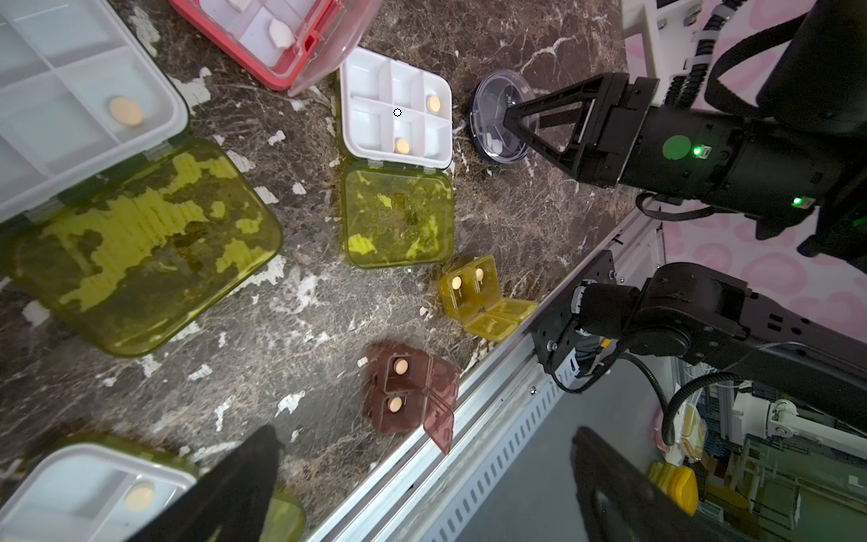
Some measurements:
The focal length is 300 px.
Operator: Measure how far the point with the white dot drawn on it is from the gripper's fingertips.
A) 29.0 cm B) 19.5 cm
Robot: B) 19.5 cm
